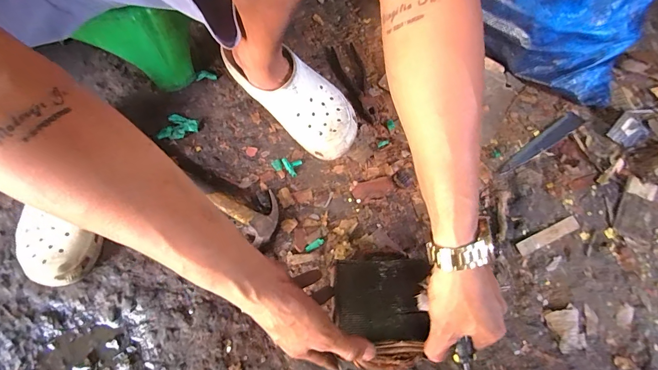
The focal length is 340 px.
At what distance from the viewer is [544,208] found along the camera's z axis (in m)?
0.521

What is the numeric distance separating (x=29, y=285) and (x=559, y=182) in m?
0.796

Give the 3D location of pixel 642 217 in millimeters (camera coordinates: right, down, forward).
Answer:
(479, 50, 522)

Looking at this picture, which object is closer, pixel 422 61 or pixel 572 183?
pixel 422 61

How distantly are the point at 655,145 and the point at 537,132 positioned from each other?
0.595 ft

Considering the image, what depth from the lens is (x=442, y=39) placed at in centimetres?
27.1

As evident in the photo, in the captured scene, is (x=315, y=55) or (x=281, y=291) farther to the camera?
(x=315, y=55)

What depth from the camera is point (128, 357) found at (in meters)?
0.446

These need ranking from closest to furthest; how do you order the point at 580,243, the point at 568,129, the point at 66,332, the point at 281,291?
the point at 281,291 < the point at 66,332 < the point at 580,243 < the point at 568,129

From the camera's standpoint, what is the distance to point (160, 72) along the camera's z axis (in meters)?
0.557

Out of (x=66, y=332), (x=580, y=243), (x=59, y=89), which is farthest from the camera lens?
(x=580, y=243)

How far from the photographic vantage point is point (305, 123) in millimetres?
539

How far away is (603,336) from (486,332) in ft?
0.899

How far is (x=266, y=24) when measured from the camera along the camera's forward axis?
1.266 ft

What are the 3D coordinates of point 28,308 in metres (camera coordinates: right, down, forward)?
(-0.408, 0.167, 0.462)

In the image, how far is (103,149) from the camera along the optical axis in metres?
0.249

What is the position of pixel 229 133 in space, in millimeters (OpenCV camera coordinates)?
(-170, -88, 580)

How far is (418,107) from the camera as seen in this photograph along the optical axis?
30.1 cm

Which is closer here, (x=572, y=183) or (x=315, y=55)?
(x=572, y=183)

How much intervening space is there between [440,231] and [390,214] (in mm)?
228

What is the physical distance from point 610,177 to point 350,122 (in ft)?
1.400

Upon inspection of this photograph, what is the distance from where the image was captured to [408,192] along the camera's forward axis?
1.776 feet

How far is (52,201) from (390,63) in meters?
0.285
